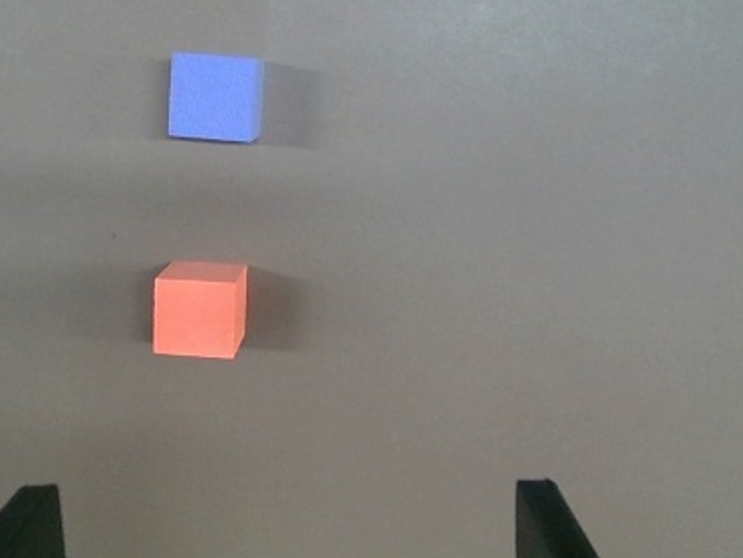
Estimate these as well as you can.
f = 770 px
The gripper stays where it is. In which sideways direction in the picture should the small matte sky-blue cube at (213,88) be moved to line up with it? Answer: Right.
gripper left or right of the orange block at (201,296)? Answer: Right.
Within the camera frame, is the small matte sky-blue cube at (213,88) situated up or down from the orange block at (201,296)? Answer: Up.
